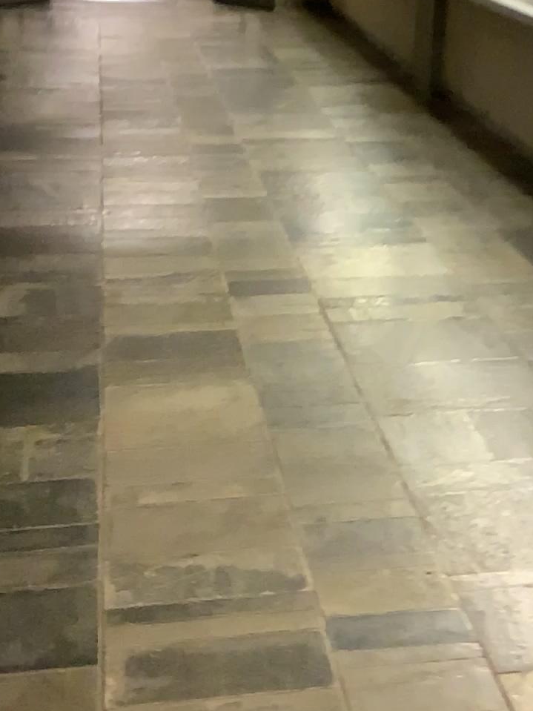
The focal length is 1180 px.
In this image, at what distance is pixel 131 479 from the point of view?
9.94ft

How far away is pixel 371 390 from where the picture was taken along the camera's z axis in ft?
11.5

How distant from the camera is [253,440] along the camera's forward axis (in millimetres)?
3229

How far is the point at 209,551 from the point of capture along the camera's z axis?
2.74 m

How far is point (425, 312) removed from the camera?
4.03m

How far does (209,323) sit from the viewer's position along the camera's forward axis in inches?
155

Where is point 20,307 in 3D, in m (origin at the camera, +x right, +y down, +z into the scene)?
(-0.84, -0.17, 4.05)

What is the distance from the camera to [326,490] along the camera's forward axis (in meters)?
2.99

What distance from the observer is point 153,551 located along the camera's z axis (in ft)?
8.99

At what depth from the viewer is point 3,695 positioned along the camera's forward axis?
2294 millimetres
